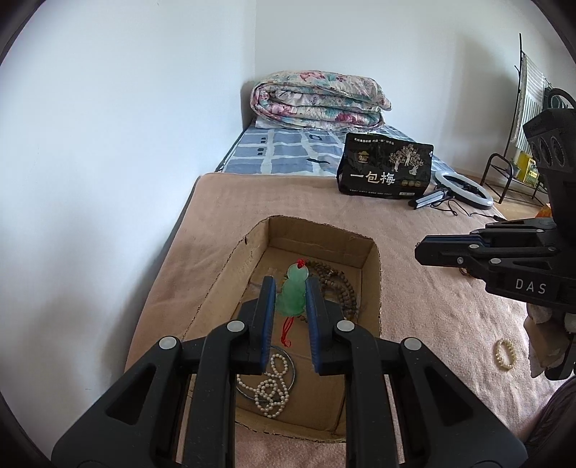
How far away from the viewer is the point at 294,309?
0.118m

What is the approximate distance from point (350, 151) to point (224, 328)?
0.463 metres

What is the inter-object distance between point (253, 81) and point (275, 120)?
0.523m

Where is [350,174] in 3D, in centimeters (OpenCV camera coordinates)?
(14.1, -11.8, 48.4)

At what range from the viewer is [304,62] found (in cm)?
122.5

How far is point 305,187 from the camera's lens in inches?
20.90

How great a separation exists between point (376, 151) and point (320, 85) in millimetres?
686

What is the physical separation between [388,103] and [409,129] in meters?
0.706

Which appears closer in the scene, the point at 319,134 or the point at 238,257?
the point at 238,257

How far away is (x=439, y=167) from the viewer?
0.829 m

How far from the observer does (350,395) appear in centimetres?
5.0

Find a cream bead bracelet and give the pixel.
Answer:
(505, 354)

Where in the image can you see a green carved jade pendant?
(295, 292)

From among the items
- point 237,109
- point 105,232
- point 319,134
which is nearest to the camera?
point 105,232

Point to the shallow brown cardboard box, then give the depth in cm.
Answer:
(374, 288), 24.7 cm

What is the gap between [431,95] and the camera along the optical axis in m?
1.300

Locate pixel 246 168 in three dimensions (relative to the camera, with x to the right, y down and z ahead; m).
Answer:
(-0.130, -0.177, 0.653)

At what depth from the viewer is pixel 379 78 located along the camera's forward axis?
127.3cm

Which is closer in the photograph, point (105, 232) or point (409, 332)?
point (105, 232)

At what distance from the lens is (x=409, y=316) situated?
0.858ft
